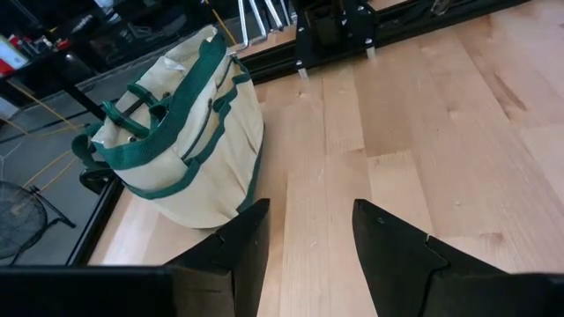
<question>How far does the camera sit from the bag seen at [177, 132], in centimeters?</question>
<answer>24.3 cm</answer>
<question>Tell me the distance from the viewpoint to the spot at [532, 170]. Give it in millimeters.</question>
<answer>248 mm</answer>
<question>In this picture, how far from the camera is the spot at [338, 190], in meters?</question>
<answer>0.312 m</answer>
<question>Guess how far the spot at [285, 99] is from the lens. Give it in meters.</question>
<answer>0.448 m</answer>
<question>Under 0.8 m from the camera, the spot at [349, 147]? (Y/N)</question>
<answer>Y</answer>
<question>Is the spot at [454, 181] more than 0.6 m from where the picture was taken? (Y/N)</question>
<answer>N</answer>
